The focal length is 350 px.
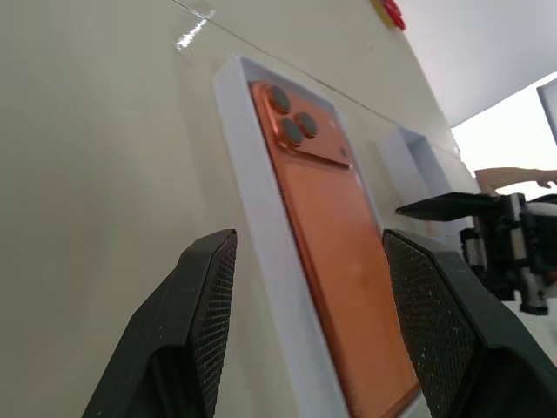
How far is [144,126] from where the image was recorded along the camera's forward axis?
13.4 cm

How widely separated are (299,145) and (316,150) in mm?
17

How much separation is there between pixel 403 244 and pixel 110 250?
0.084 metres

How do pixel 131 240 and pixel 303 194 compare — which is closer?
pixel 131 240

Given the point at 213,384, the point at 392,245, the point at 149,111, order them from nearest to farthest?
1. the point at 213,384
2. the point at 392,245
3. the point at 149,111

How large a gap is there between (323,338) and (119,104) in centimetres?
11.8

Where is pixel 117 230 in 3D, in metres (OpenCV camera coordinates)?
(-0.051, 0.006, 0.108)

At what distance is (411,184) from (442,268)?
0.881 feet

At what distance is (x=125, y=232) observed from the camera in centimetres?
10.9

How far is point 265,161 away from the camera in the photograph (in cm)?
15.1

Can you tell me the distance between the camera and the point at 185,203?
13.4cm

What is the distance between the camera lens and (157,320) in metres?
0.064

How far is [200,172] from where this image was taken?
146mm

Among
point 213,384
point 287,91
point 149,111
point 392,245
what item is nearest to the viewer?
point 213,384

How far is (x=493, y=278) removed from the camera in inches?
9.12

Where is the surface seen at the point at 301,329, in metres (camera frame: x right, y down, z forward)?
(0.009, 0.046, 0.134)

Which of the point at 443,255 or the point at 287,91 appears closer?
the point at 443,255

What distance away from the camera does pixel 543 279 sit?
0.683ft

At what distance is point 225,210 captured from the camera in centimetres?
14.8

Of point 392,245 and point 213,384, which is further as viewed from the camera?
point 392,245

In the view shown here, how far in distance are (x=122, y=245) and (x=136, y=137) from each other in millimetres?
45

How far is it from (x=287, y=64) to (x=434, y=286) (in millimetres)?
232

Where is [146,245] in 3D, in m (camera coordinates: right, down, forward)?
(-0.043, 0.011, 0.112)
